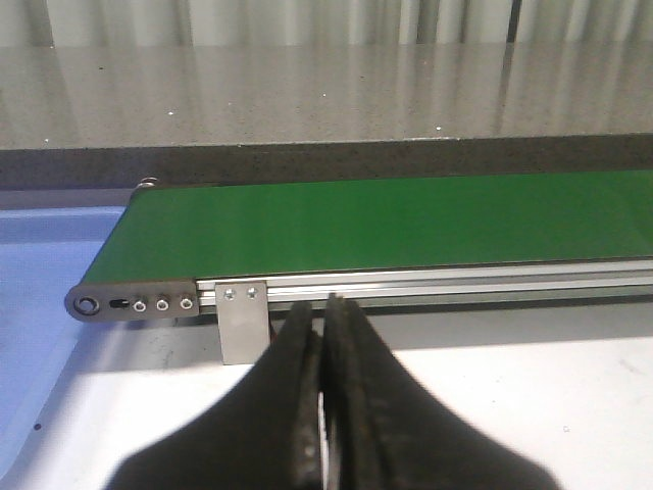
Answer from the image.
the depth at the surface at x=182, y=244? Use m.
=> Its depth is about 0.37 m.
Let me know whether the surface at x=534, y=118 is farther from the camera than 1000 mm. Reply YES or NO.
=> NO.
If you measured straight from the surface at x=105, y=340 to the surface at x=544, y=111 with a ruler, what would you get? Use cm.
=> Around 52 cm, point to point.
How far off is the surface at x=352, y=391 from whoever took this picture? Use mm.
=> The camera is 81 mm from the surface at x=352, y=391.
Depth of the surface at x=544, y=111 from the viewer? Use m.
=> That's 0.59 m.
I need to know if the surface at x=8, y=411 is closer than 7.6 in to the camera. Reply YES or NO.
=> NO.
